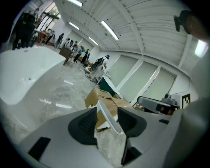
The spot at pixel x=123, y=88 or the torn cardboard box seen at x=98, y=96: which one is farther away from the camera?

The farther one is the spot at pixel x=123, y=88.

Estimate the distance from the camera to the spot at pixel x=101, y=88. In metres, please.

2.13 metres.

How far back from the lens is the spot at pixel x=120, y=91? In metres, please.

The depth is 2.30 metres.

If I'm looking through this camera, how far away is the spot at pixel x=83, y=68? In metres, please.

That's 3.67 metres.

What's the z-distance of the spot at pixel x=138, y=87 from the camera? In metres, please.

1.80 metres or so.

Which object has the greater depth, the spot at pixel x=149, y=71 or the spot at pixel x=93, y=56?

The more distant is the spot at pixel x=93, y=56.

